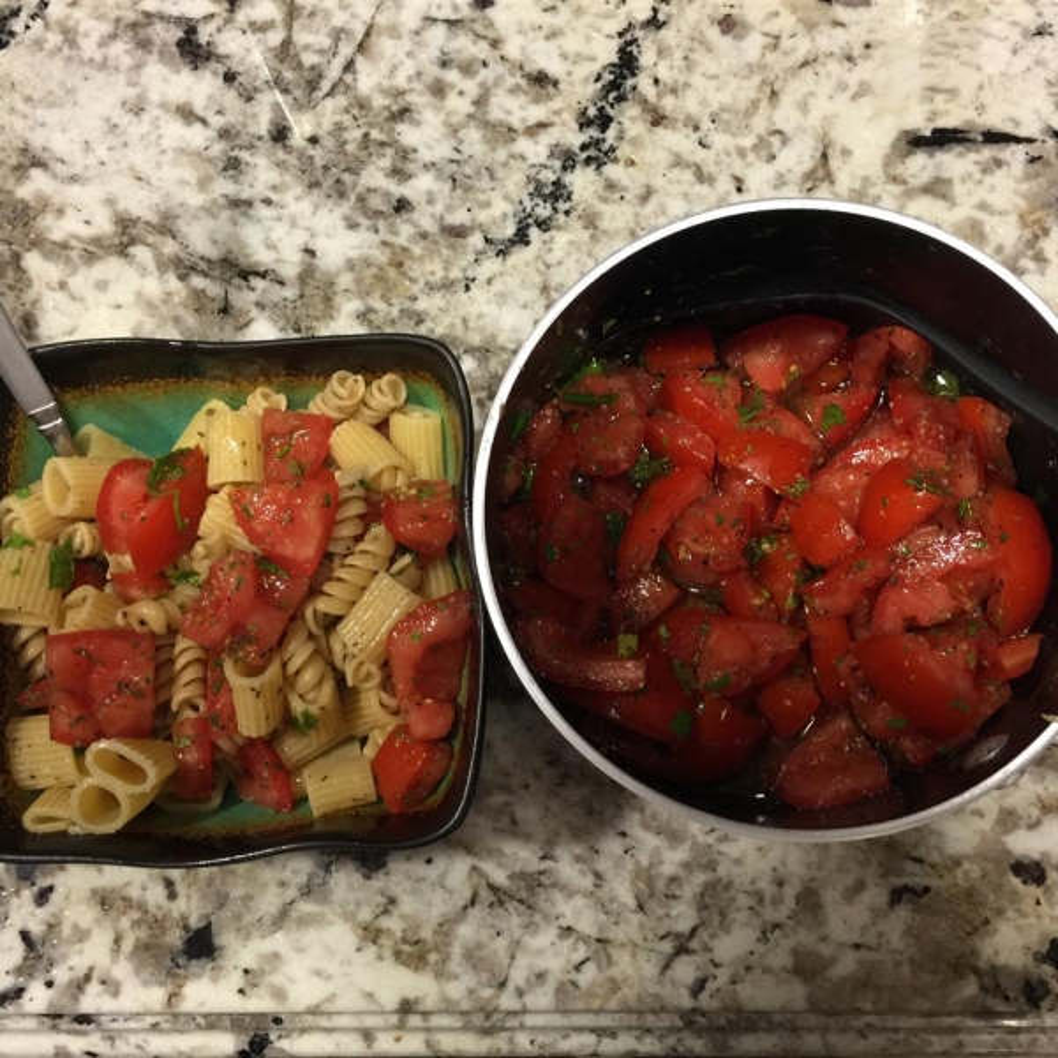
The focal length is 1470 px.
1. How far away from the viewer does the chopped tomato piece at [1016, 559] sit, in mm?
465mm
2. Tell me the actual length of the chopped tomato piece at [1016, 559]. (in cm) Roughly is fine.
5cm
